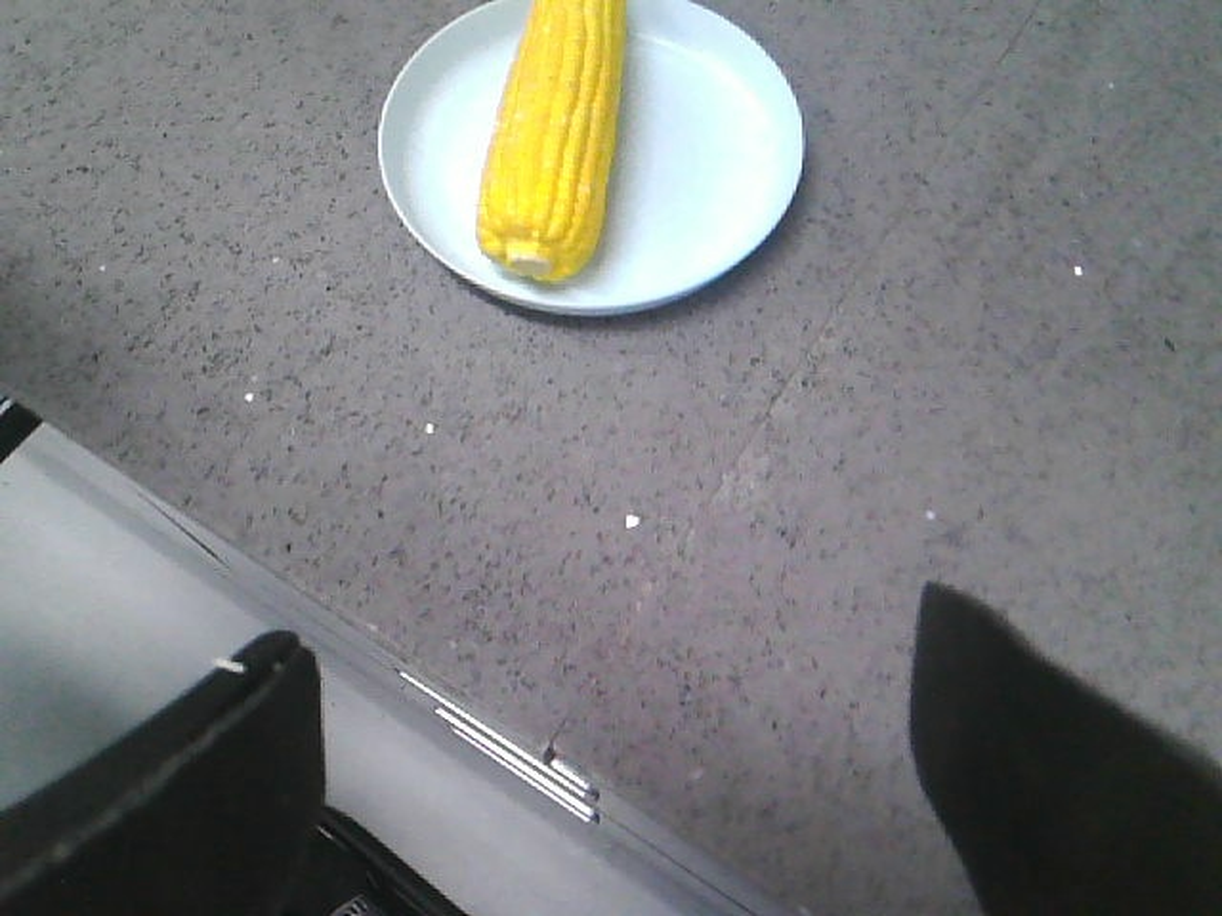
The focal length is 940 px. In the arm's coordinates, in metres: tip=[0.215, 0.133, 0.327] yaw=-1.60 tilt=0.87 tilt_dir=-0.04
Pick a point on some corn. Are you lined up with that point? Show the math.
Corn: pixel (554, 142)
Spot straight below the gripper: (626, 862)
Gap right in the picture ≈ -0.022 m
Gap up in the picture ≈ 0.256 m
Picture right, in the arm's axes = (cos(yaw), sin(yaw)) = (cos(-1.60), sin(-1.60)) = (-0.029, -1.000)
Picture up, in the arm's axes = (-sin(yaw), cos(yaw)) = (1.000, -0.029)
Move = gap right × picture right + gap up × picture up = -0.022 × (-0.029, -1.000) + 0.256 × (1.000, -0.029) = (0.257, 0.015) m
Target = tip + move = (0.215, 0.133) + (0.257, 0.015) = (0.472, 0.148) m
Length of the move = √(0.257² + 0.015²) = 0.257 m
Lined up (within 0.02 m)? 0.257 ≥ 0.02, so no
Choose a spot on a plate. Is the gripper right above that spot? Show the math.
Plate: pixel (707, 172)
Spot straight below the gripper: (626, 862)
Gap right in the picture ≈ 0.044 m
Gap up in the picture ≈ 0.283 m
Picture right, in the arm's axes = (cos(yaw), sin(yaw)) = (cos(-1.60), sin(-1.60)) = (-0.029, -1.000)
Picture up, in the arm's axes = (-sin(yaw), cos(yaw)) = (1.000, -0.029)
Move = gap right × picture right + gap up × picture up = 0.044 × (-0.029, -1.000) + 0.283 × (1.000, -0.029) = (0.282, -0.052) m
Target = tip + move = (0.215, 0.133) + (0.282, -0.052) = (0.497, 0.081) m
Length of the move = √(0.282² + (-0.052)²) = 0.287 m
Lined up (within 0.02 m)? 0.287 ≥ 0.02, so no
